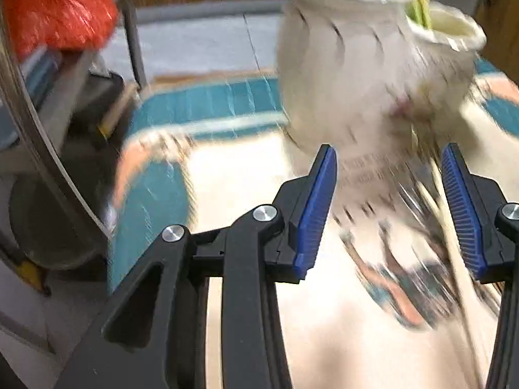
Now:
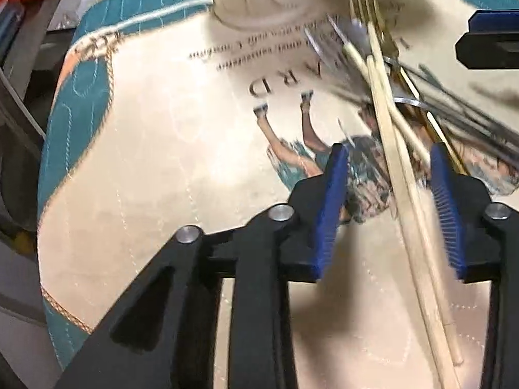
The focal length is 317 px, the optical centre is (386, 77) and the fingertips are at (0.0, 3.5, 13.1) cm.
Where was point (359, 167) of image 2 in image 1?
[432, 287]
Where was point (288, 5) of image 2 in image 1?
[363, 141]
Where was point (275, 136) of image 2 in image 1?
[362, 262]
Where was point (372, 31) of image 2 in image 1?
[435, 168]
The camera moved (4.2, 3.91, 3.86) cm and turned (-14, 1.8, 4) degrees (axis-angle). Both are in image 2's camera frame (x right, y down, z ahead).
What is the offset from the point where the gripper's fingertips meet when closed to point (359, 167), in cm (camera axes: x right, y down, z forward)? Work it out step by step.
Same point in image 1: (432, 287)
Lens distortion: too large to triangulate
Depth by eye ≈ 14.7 cm
Right of the camera = (x - centre x) * depth / focal length = (359 - 386) * 14.7 / 317 = -1.3 cm
Down from the camera = (y - centre y) * depth / focal length = (167 - 77) * 14.7 / 317 = 4.2 cm
Offset = (right, down, depth) - fingertips = (-1.3, 4.2, 14.7) - (0.0, 3.5, 13.1) = (-1.3, 0.7, 1.6) cm
Between the fingers? maybe
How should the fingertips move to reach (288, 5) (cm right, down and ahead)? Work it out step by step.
Same point in image 1: (363, 141)
Lens distortion: too large to triangulate
Depth by eye ≈ 20.3 cm
Right of the camera ≈ -6.6 cm
Down from the camera ≈ -4.9 cm
Offset = (right, down, depth) - fingertips = (-6.6, -4.9, 20.3) - (0.0, 3.5, 13.1) = (-6.6, -8.4, 7.2) cm
Between the fingers? no
